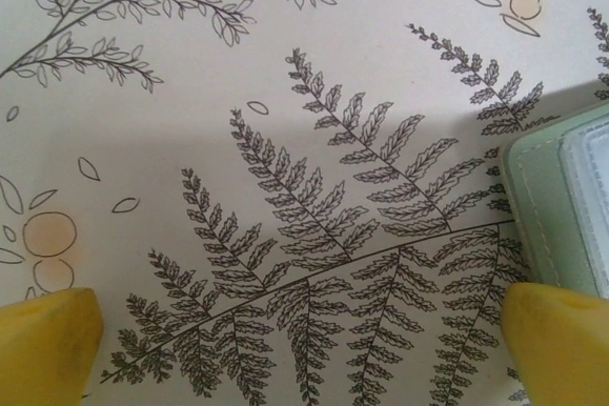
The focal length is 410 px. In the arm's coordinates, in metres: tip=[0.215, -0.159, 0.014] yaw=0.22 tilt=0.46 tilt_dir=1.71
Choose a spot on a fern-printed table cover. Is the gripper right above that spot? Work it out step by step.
Fern-printed table cover: at (236, 112)
Going straight down, the gripper lands at: (302, 298)
Offset right in the image ~ -0.014 m
Offset up in the image ~ 0.045 m
Image right, in the arm's axes = (cos(yaw), sin(yaw)) = (cos(0.22), sin(0.22)) = (0.976, 0.218)
Image up, in the arm's axes = (-sin(yaw), cos(yaw)) = (-0.218, 0.976)
Move = offset right * image right + offset up * image up = -0.014 * (0.976, 0.218) + 0.045 * (-0.218, 0.976) = (-0.023, 0.041) m
Target = tip + move = (0.215, -0.159) + (-0.023, 0.041) = (0.192, -0.118) m
Length of the move = sqrt((-0.023)**2 + 0.041**2) = 0.047 m
Lined up (within 0.02 m)? 0.047 >= 0.02, so no
